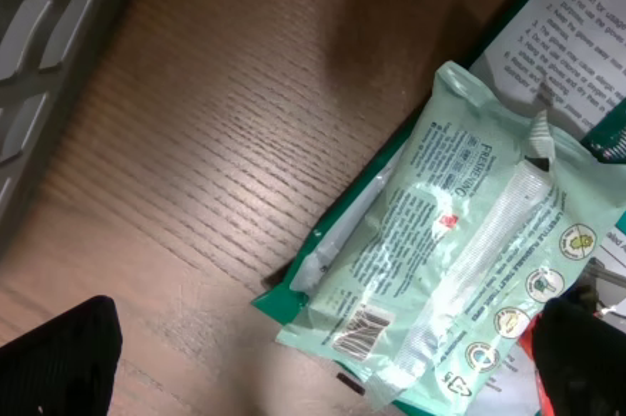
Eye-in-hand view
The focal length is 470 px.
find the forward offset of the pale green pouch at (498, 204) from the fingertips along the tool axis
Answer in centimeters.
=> 6.6
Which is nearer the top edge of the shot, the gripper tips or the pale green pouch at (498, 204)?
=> the pale green pouch at (498, 204)
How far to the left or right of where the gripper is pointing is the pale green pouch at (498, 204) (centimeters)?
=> 6.1 to the right
